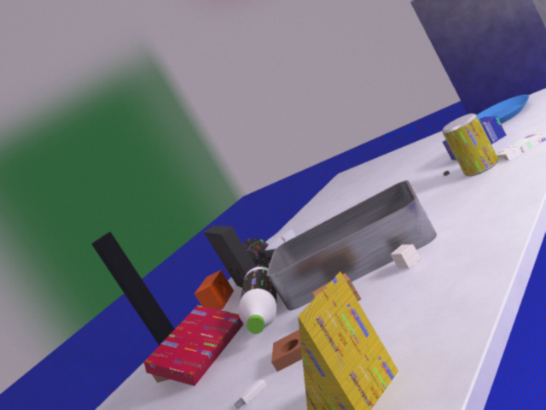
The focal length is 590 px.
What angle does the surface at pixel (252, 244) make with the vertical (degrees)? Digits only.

69

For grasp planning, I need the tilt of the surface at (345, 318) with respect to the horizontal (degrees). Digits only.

90

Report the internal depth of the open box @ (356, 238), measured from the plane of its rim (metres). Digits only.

0.071

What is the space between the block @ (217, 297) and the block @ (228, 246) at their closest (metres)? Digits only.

0.015

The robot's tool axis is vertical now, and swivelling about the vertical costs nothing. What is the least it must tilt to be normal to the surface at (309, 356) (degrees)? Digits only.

90

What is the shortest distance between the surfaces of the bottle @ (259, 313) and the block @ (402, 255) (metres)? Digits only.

0.229

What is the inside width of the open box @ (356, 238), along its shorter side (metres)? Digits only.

0.167

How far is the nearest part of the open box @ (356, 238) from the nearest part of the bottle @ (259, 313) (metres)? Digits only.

0.008

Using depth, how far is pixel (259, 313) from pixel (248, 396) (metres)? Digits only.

0.202

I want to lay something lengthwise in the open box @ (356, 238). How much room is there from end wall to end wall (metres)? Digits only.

0.294

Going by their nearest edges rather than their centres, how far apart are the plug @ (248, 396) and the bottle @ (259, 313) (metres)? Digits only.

0.145

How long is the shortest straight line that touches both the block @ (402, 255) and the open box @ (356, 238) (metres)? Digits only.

0.024

